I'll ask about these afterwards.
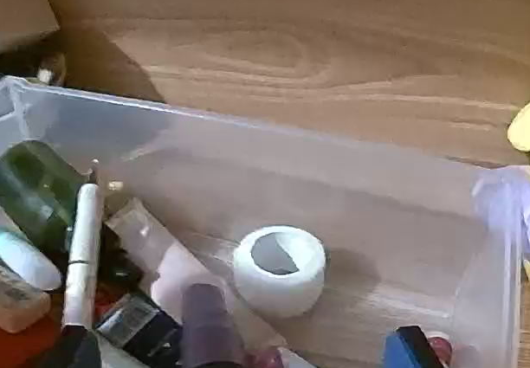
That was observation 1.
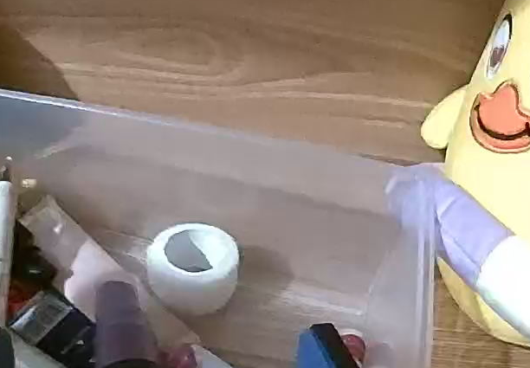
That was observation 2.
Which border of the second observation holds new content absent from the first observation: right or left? Right
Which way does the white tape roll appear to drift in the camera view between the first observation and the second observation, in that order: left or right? Left
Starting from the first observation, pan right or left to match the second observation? Right
